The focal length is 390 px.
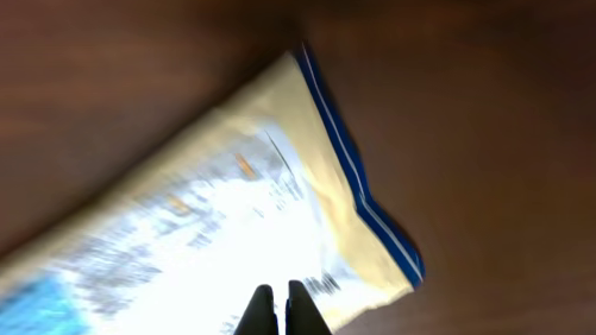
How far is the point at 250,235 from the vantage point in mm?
202

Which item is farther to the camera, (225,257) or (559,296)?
(559,296)

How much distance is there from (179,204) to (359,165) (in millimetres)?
96

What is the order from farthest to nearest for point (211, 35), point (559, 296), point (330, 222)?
point (559, 296) > point (330, 222) > point (211, 35)

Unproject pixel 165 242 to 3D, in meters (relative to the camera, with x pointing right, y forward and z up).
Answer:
(-0.069, 0.197, -0.040)

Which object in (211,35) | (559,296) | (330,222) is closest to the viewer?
(211,35)

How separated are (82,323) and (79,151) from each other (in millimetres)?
94

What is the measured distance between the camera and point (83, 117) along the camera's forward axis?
0.182 metres

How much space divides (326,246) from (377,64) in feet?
0.319

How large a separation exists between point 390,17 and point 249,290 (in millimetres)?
158

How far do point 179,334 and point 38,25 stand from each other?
0.172 meters

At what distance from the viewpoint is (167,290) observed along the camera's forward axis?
0.659 ft

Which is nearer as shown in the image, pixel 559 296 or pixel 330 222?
pixel 330 222

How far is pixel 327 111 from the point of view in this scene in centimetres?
19.7

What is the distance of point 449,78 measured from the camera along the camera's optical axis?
201mm

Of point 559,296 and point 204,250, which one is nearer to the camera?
point 204,250

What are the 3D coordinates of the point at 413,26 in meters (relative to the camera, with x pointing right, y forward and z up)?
(0.056, 0.195, 0.069)

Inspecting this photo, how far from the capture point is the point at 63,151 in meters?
0.184

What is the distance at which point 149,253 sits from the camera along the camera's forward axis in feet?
0.644

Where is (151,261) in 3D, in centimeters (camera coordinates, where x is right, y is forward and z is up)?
(-7.7, 19.7, -5.0)

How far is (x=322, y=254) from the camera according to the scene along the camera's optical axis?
20.9 centimetres

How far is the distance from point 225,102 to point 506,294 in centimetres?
19.0

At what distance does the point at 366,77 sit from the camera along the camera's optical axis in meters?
0.196
